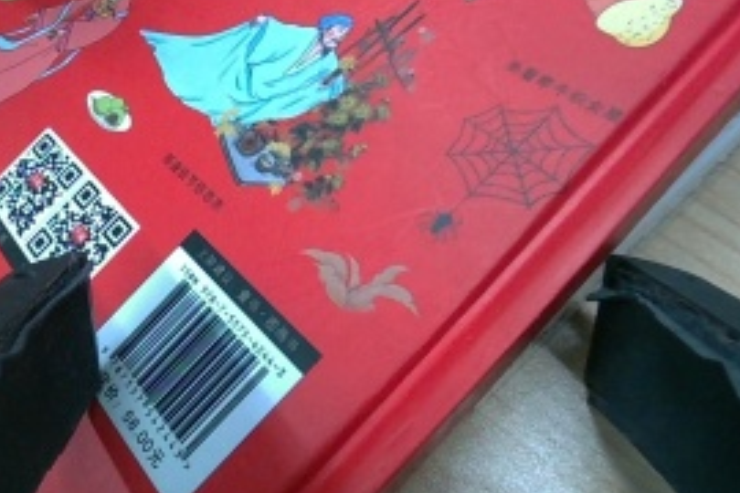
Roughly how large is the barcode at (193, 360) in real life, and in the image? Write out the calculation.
True size ~ 1.6 cm
Edges: (148, 403), (228, 328)
Apparent size = sqrt((228 - 148)**2 + (403 - 328)**2) = 110 px
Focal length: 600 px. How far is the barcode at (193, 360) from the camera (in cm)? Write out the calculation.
Distance from the camera = focal length * true size / apparent size = 600 * 1.6 / 110 = 8.7 cm
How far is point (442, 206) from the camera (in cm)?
8.8
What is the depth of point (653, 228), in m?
0.11
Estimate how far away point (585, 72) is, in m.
0.09
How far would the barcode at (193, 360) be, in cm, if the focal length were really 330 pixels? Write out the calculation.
Distance from the camera = focal length * true size / apparent size = 330 * 1.6 / 110 = 4.8 cm
